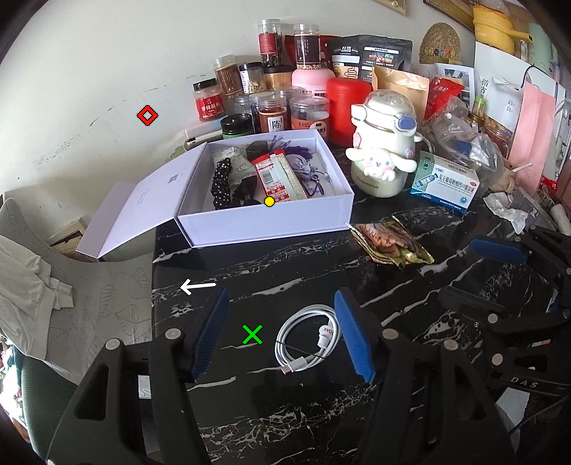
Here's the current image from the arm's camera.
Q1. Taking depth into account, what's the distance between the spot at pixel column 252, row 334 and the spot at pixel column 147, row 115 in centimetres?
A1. 60.1 cm

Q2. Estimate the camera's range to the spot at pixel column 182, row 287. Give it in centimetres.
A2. 25.4 cm

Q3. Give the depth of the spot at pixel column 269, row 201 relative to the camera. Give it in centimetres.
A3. 32.7 cm

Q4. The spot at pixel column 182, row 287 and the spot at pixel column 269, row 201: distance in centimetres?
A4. 17.5 cm

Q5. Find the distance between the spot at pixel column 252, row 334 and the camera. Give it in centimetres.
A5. 21.1 cm

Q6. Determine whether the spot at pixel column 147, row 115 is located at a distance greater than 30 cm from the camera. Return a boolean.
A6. true

